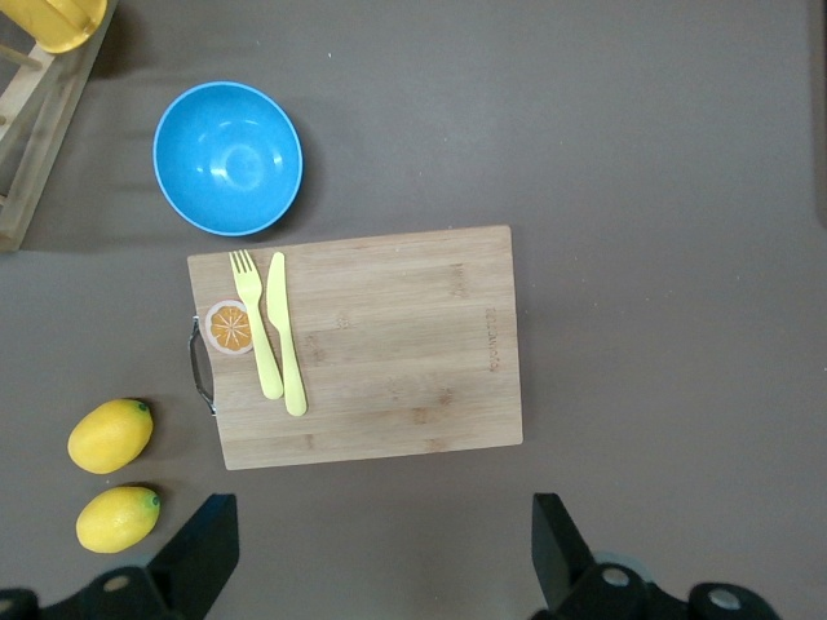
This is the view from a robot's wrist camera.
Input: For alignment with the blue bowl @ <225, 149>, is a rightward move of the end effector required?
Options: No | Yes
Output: No
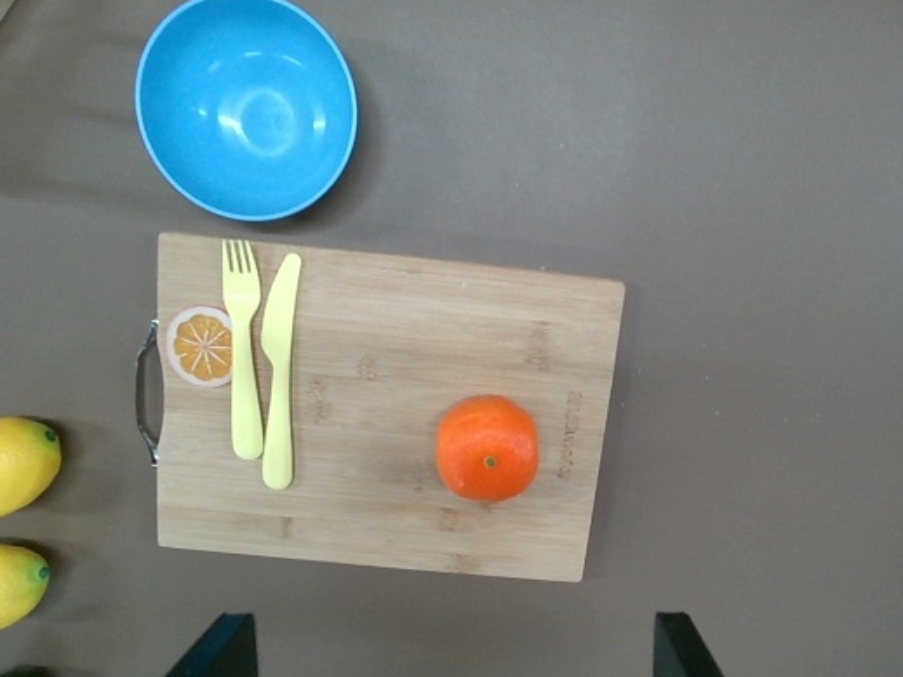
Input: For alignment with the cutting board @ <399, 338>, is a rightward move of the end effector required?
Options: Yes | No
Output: No
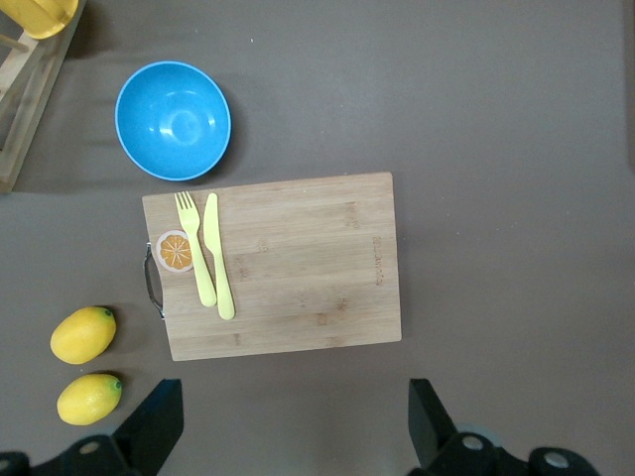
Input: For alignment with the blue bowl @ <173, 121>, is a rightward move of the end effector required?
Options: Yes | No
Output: No
